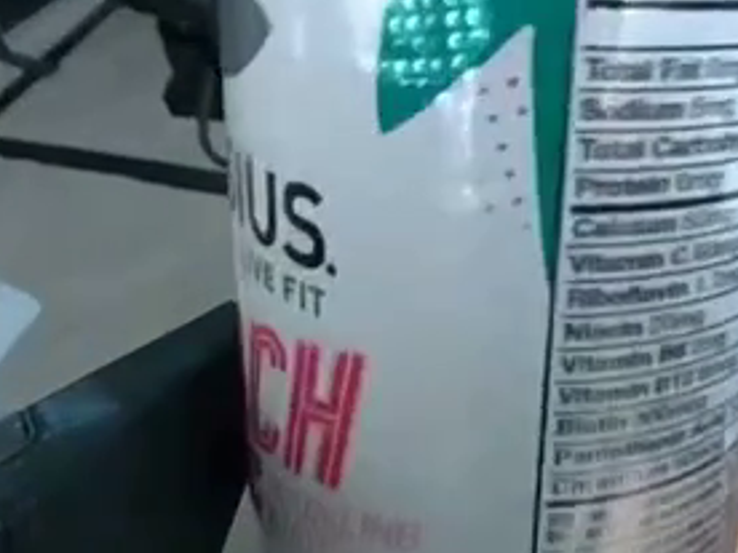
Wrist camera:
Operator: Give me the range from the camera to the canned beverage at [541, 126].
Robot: 6.3 cm
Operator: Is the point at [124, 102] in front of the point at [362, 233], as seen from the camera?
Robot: no
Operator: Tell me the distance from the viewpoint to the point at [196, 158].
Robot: 204.7 cm
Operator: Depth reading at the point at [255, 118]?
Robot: 7.5 cm
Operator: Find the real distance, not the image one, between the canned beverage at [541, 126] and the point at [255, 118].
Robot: 2.6 cm
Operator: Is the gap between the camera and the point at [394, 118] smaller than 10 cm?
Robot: yes
